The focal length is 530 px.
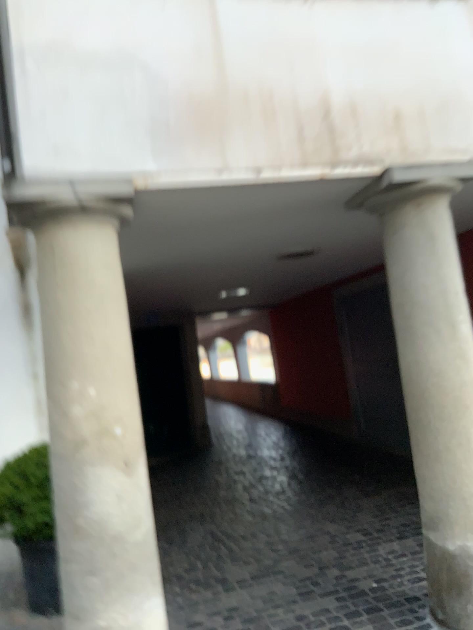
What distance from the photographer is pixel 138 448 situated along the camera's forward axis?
217 cm

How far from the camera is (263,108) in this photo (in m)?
2.39

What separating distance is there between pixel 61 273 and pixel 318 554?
249cm

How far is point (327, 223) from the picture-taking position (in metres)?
3.66

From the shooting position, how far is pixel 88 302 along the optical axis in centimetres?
212

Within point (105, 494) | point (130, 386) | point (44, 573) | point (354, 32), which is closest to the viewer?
point (105, 494)

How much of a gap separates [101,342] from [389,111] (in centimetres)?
172

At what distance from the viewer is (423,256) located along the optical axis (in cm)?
257

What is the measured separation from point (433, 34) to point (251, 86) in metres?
1.02

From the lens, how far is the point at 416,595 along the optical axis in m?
2.80

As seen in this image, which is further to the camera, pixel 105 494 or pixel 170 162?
pixel 170 162

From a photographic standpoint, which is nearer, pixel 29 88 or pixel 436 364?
pixel 29 88

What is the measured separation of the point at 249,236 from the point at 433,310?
1.60m

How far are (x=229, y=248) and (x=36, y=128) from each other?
2.15m

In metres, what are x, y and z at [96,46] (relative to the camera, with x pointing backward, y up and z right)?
(-2.24, 1.11, -0.59)

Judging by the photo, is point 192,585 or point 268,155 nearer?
point 268,155

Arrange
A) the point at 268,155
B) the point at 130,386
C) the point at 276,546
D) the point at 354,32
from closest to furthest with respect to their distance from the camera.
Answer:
the point at 130,386
the point at 268,155
the point at 354,32
the point at 276,546

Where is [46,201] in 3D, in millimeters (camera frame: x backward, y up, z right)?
(-2113, 424, -751)

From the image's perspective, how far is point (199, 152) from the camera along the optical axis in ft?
7.55

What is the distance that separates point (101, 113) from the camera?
7.25ft

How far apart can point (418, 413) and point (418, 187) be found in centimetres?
110

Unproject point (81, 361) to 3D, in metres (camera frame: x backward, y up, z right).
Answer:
(-2.10, -0.21, -0.61)

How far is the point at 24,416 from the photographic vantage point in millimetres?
4043
